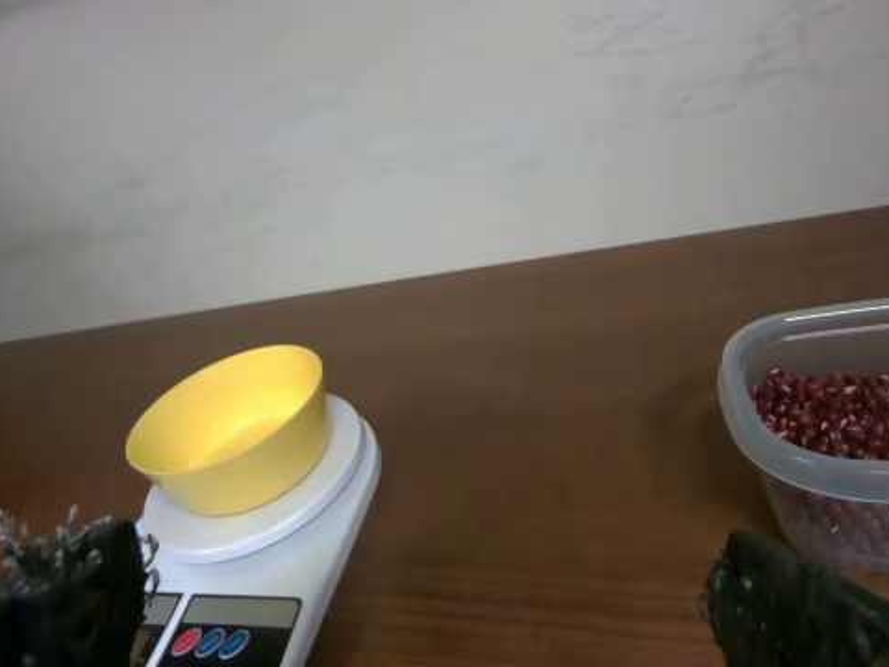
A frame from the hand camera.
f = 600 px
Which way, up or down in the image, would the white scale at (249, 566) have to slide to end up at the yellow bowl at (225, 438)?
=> Up
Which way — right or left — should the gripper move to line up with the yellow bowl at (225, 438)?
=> Left
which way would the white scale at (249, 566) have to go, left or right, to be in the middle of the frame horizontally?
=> Right
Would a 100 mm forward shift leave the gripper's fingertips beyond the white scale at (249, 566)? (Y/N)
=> N
